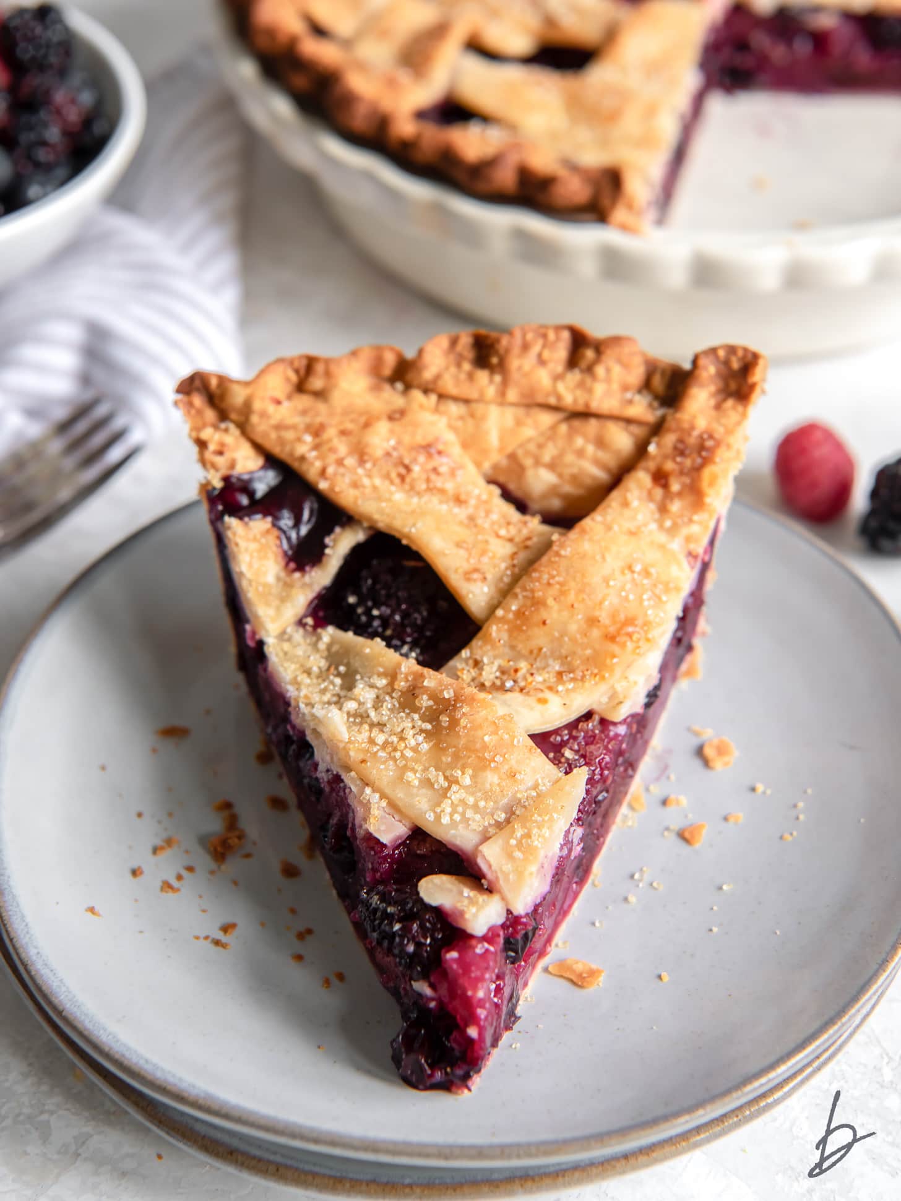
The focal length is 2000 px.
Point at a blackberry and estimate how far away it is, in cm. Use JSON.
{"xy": [395, 603], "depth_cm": 30.3}
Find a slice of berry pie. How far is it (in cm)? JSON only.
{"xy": [468, 626], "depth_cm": 30.1}
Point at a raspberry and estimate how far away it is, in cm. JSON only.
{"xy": [815, 472], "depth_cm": 36.2}
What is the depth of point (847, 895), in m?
0.285
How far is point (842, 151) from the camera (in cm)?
44.9
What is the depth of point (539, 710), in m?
0.285
